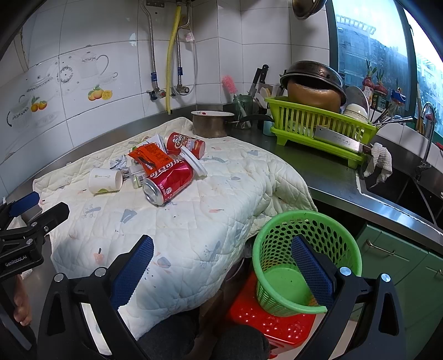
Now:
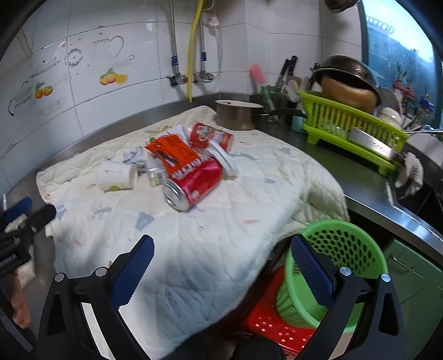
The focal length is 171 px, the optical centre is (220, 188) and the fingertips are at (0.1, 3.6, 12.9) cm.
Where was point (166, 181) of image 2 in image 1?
[145, 180]
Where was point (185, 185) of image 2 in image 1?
[160, 182]
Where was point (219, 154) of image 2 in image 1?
[189, 158]
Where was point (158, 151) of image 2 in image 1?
[139, 157]
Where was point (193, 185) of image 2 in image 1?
[166, 182]
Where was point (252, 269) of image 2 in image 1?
[220, 252]
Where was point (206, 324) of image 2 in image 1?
[181, 301]
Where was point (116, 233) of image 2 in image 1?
[104, 227]
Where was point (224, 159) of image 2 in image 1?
[193, 161]
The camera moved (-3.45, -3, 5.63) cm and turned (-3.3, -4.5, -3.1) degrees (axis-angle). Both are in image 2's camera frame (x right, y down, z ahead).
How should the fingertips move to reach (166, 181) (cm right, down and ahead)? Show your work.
Same point in image 1: (145, 180)
Lens distortion: small
Without the rotation = (145, 180) rotated by (3.3, 4.5, 3.1) degrees = (161, 167)
Disparity in y = 167 - 181 = -14 px
Pixels from centre = 167 - 188 = -21 px
Depth = (focal length * move down - pixels from centre * move ahead) / disparity = (171 * (-3) - (-21) * 5.63) / (-14) = (-513 - (-118.23)) / (-14) = -394.77 / (-14) = 28.2 cm
Right of the camera: about -9.3 cm
Down from the camera: about -1.2 cm
From the fingertips = (right, down, depth) - fingertips = (-9.3, -1.2, 28.2) - (0.1, 3.6, 12.9) = (-9.4, -4.8, 15.3) cm
Between the fingers? no
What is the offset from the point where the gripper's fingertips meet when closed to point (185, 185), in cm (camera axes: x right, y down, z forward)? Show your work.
Same point in image 1: (160, 182)
Lens distortion: small
Without the rotation = (160, 182) rotated by (3.3, 4.5, 3.1) degrees = (175, 170)
Disparity in y = 170 - 185 = -15 px
Pixels from centre = 170 - 188 = -18 px
Depth = (focal length * move down - pixels from centre * move ahead) / disparity = (171 * (-3) - (-18) * 5.63) / (-15) = (-513 - (-101.34)) / (-15) = -411.66 / (-15) = 27.4 cm
Right of the camera: about -5.8 cm
Down from the camera: about -0.5 cm
From the fingertips = (right, down, depth) - fingertips = (-5.8, -0.5, 27.4) - (0.1, 3.6, 12.9) = (-5.9, -4.1, 14.5) cm
Between the fingers? no
